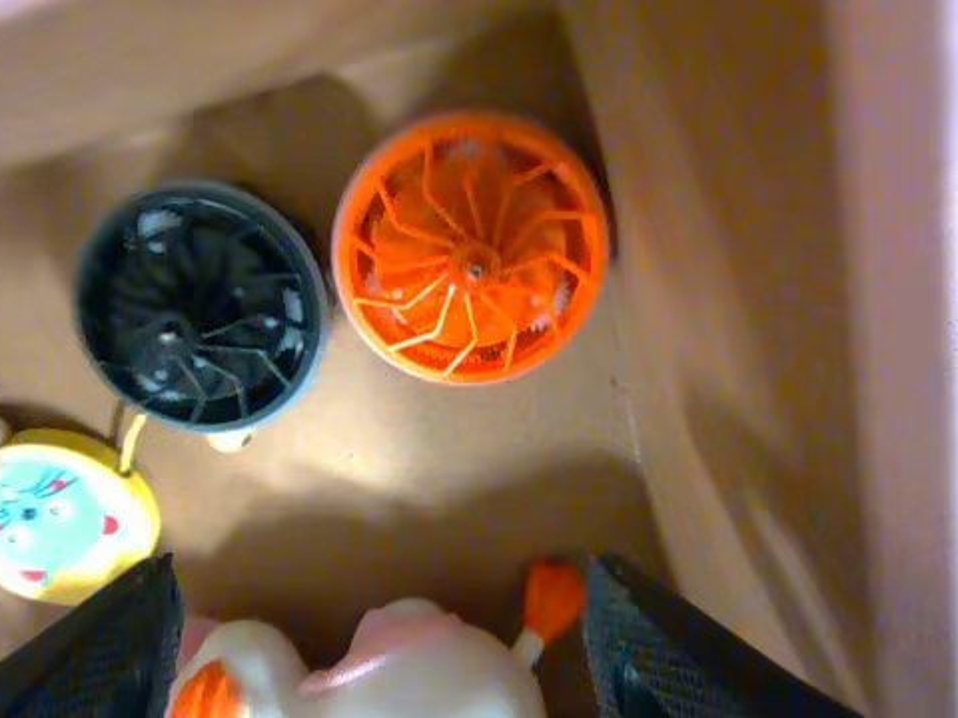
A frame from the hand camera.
Camera view: the plush duck located at (428, 667) left or right of the gripper? -> right
Left or right of the claw is the orange disc located at (472, 218)? -> right
How far ahead along the tool axis is the plush duck located at (428, 667) from the TCP, in meters? Digits only. -> 0.035
Tell me the up/down offset of the orange disc located at (472, 218) relative to the end effector's line of sight in the wrist image. [meters] -> up 0.041
In the wrist-mounted camera's frame, is an up or a down shift needed to point at the plush duck located at (428, 667)? -> down
In the approach direction, what's the distance between the fingertips and the orange disc located at (472, 218), in meters? Digits only. -> 0.057
